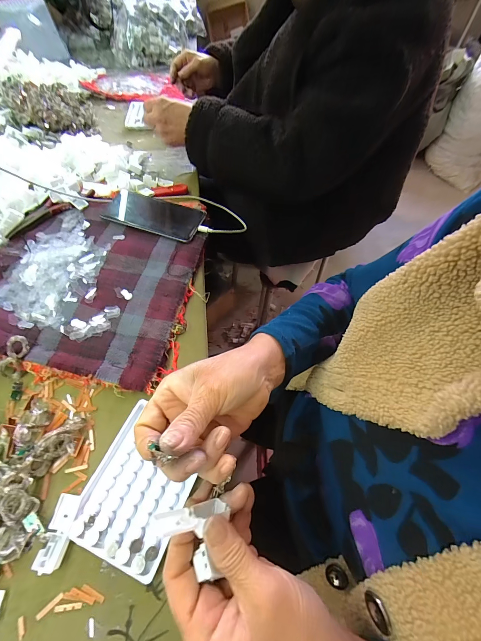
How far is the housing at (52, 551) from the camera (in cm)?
23.8
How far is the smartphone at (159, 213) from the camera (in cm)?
45.7
